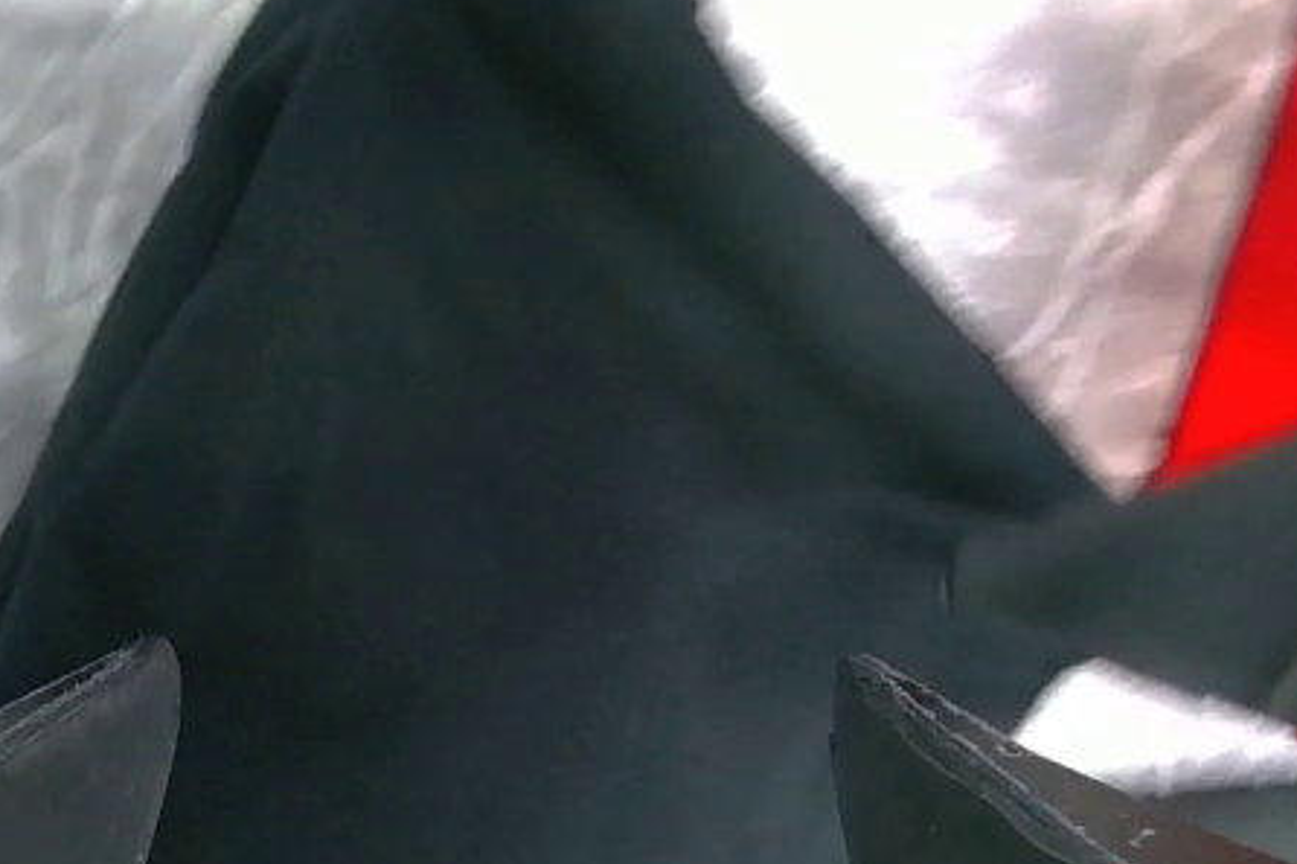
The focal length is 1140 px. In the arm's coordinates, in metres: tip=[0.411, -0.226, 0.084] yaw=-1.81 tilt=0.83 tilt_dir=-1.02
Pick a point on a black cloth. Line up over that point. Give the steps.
Black cloth: at (513, 432)
Spot straight below the gripper: (291, 550)
Offset right in the picture ≈ 0.045 m
Offset up in the picture ≈ 0.015 m
Picture right, in the arm's axes = (cos(yaw), sin(yaw)) = (cos(-1.81), sin(-1.81)) = (-0.237, -0.972)
Picture up, in the arm's axes = (-sin(yaw), cos(yaw)) = (0.972, -0.237)
Move = offset right × picture right + offset up × picture up = 0.045 × (-0.237, -0.972) + 0.015 × (0.972, -0.237) = (0.004, -0.047) m
New position = tip + move = (0.411, -0.226) + (0.004, -0.047) = (0.415, -0.273) m
Distance to move = √(0.004² + (-0.047)²) = 0.047 m
Lined up to begin with (within 0.02 m)? 0.047 ≥ 0.02, so no
